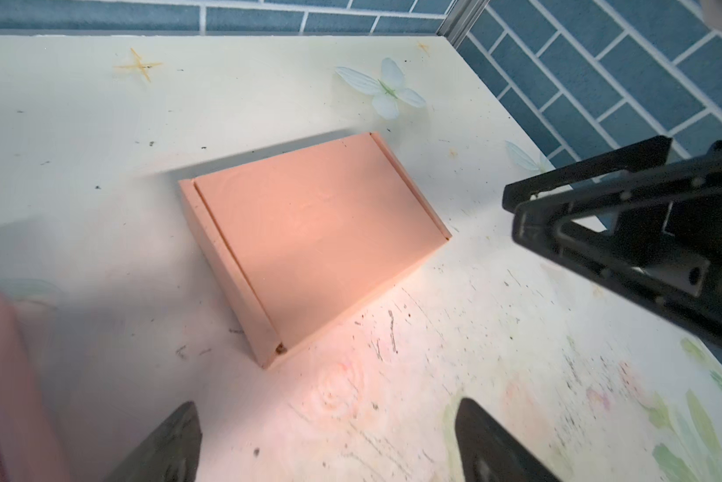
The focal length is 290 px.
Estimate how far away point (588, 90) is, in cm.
42.0
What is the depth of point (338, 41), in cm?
36.2
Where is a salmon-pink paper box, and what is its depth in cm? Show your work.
Pixel: (314, 224)
Edges: (282, 154), (358, 307)
Size in the image = √((358 − 282)² + (307 − 154)²) = 171 px
True size ≈ 10.4 cm
Depth = focal length × true size ÷ size in the image = 290 × 10.4 ÷ 171 = 17.6 cm
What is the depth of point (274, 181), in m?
0.18
